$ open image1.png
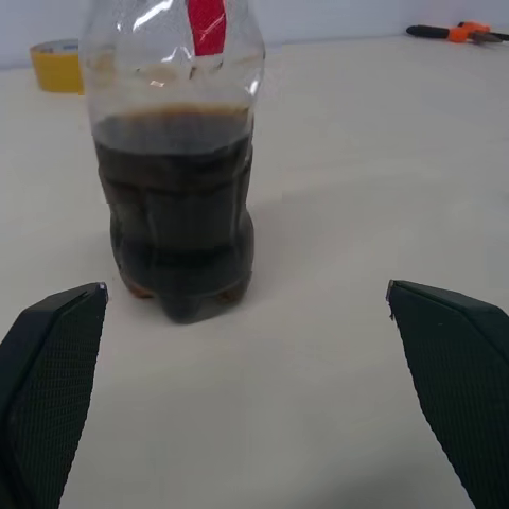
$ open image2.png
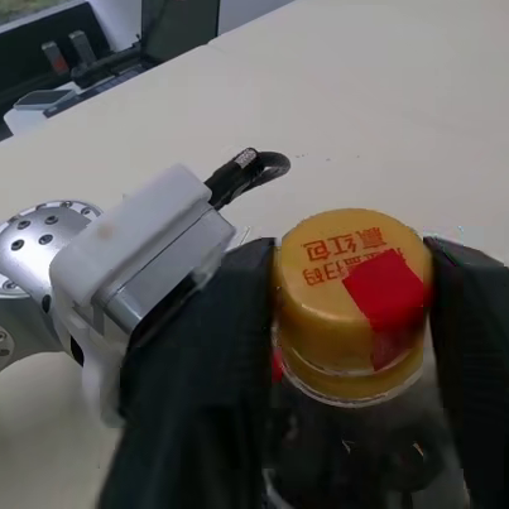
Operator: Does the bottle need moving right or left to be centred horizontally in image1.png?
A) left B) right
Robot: B
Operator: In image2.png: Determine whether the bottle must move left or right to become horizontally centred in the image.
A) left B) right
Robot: A
